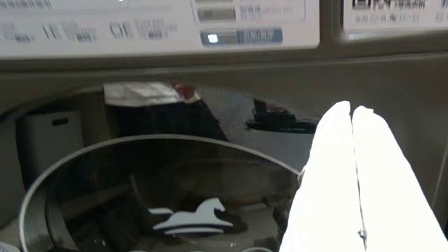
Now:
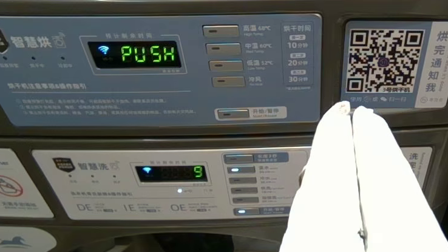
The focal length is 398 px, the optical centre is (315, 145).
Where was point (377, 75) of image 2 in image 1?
out of view
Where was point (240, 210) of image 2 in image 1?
[211, 35]
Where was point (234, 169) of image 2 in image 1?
out of view
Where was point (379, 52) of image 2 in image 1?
out of view
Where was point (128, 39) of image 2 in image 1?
out of view
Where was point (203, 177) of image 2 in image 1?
out of view
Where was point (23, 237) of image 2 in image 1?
out of view
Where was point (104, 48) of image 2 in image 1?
out of view
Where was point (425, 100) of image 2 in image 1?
out of view
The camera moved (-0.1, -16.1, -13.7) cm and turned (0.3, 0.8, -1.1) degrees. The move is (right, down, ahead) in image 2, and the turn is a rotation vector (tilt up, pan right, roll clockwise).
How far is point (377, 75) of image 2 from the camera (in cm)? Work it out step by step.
Match in image 1: out of view, so can't triangulate
Depth ≈ 35.3 cm
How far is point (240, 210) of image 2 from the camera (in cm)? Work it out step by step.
Match in image 1: (211, 35)
Lens distortion: small
Corrected for the turn = (211, 35) rotated by (-0.3, -0.8, 1.1) degrees = (207, 35)
Shift in y = 35 − 210 = -175 px
Pixels from centre = 35 − 145 = -110 px
Depth = (focal length × move down − pixels from centre × move ahead) ÷ shift = (398 × (-16.1) − (-110) × (-13.7)) ÷ (-175) = (-6407.8 − 1507) ÷ (-175) = -7914.8 ÷ (-175) = 45.2 cm
